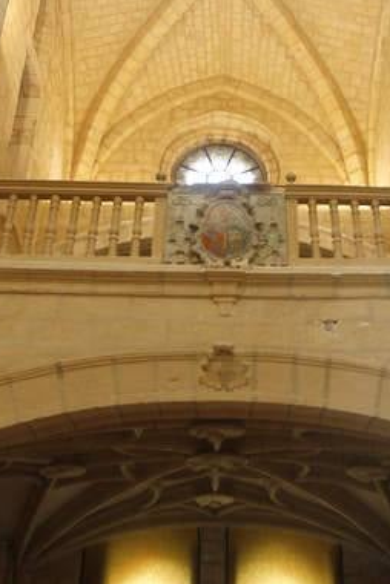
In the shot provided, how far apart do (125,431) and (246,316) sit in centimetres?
220

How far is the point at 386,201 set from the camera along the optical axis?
7.01 metres

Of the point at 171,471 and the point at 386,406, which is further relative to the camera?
the point at 171,471

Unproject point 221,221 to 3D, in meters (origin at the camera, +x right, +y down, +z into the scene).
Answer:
(0.23, -0.60, 6.71)

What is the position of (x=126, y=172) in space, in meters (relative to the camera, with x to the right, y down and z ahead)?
(-1.34, -2.37, 15.71)

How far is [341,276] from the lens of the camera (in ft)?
20.7

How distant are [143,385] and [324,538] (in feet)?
20.4

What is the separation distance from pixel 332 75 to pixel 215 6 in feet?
8.54

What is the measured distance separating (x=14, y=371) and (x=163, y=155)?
10285 mm

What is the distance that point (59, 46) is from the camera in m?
14.4

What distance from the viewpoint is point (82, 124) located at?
15.3m

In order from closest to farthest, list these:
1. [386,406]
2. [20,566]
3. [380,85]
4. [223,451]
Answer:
[386,406]
[223,451]
[20,566]
[380,85]

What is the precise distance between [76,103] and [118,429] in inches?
381

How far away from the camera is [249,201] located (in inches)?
272

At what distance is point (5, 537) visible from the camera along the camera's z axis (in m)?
10.1

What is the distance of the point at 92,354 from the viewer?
6073mm

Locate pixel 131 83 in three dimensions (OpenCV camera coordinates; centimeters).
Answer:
(-123, -406, 1542)

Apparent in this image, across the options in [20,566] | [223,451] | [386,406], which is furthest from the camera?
[20,566]

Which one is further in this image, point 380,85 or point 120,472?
point 380,85

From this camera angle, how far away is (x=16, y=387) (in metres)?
5.97

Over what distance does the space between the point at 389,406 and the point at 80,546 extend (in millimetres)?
6321

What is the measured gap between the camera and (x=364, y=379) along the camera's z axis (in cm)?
595

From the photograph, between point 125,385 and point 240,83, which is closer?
point 125,385
